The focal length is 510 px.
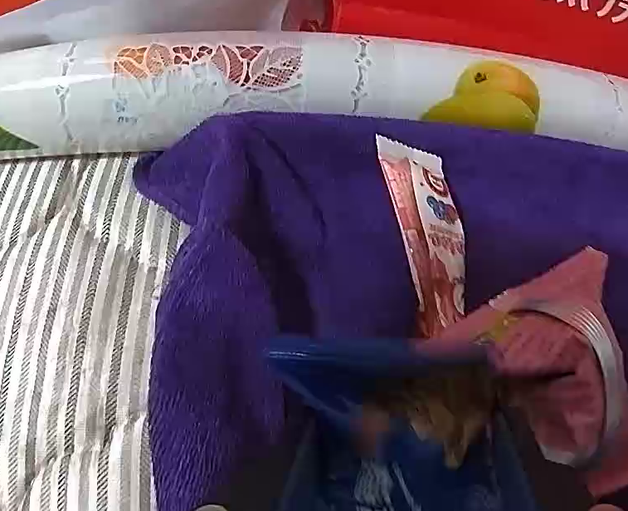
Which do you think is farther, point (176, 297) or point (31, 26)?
point (31, 26)

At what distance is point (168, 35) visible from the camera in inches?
7.56

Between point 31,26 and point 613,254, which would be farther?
point 613,254

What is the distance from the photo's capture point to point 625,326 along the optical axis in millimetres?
193

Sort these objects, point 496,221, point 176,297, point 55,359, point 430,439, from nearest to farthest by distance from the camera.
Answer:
point 430,439 < point 176,297 < point 55,359 < point 496,221

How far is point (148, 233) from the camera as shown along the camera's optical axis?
20.7 cm

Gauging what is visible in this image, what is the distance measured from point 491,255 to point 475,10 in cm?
12.5

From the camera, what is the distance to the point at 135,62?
18.5 cm

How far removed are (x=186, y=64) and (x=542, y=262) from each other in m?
0.17

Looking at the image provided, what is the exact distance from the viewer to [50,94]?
184mm

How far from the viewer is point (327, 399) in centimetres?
11.0

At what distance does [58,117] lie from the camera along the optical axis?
7.49 inches

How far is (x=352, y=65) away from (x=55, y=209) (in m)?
0.14

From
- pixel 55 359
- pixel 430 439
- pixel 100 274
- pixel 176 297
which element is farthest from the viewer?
pixel 100 274

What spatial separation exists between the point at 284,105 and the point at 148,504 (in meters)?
0.15

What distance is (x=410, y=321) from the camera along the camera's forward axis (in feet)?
0.60

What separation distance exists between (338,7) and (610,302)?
192mm

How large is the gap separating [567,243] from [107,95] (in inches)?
8.28

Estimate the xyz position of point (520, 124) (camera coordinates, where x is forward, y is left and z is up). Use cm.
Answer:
(20.5, -8.8, 5.9)

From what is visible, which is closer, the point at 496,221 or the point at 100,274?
the point at 100,274

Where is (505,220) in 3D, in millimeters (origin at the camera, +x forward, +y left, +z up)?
(217, -85, 16)

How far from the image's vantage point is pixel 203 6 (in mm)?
205

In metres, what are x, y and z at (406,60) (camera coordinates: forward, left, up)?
(0.195, -0.035, 0.080)
